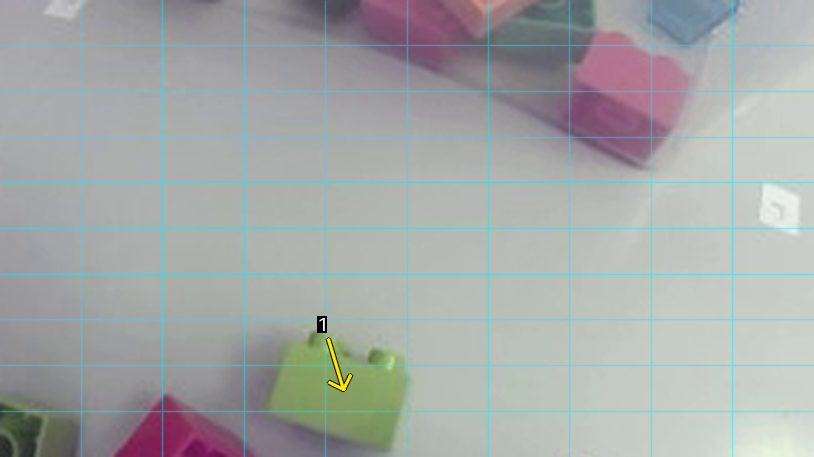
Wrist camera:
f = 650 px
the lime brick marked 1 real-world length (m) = 0.032
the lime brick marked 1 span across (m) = 0.021
